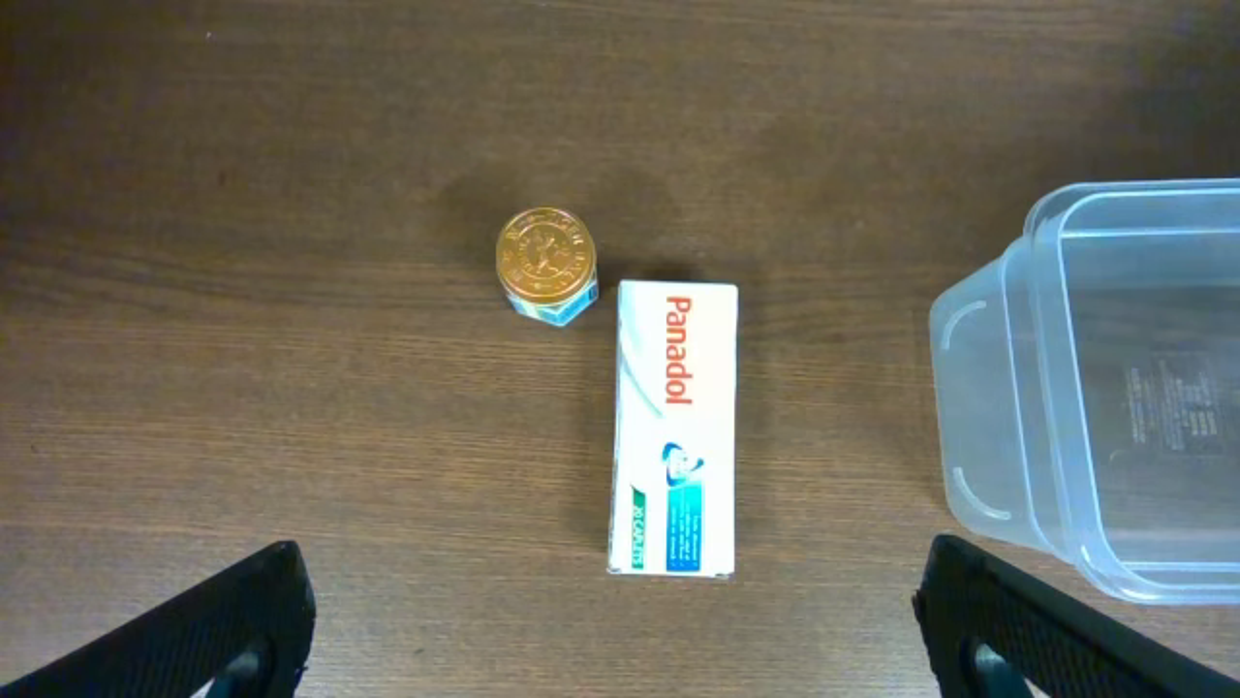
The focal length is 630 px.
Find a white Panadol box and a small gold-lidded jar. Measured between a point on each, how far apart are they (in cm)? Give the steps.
White Panadol box: at (673, 427), depth: about 25.8 cm
Small gold-lidded jar: at (547, 266), depth: about 24.9 cm
Gap across the image: about 8.2 cm
Depth gap = 25.8 - 24.9 = 0.9 cm
Distance = sqrt(gap across the image^2 + depth gap^2) = sqrt(8.2^2 + 0.9^2) = 8.2 cm
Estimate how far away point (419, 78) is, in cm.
32.0
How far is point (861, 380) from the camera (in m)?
0.29
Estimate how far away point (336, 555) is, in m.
0.28
